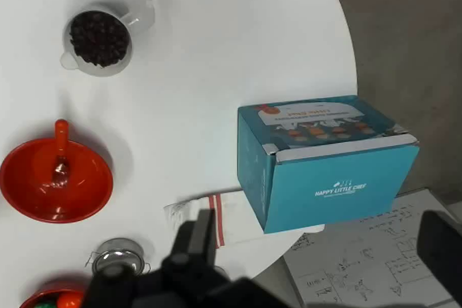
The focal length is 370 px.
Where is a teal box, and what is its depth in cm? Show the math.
Pixel: (337, 192)
Endpoints: (237, 171), (418, 152)
Size in pixels = sqrt((418 - 237)**2 + (171 - 152)**2) = 182 px
Actual size ~ 30.0 cm
Distance from the camera = focal length * actual size / size in pixels = 370 * 30.0 / 182 = 61.0 cm
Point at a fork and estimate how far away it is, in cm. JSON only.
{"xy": [61, 140], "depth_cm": 51.9}
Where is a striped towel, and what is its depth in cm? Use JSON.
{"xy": [235, 219], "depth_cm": 78.6}
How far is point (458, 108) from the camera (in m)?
1.840
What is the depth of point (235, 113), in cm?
65.7
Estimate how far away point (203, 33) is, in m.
0.566
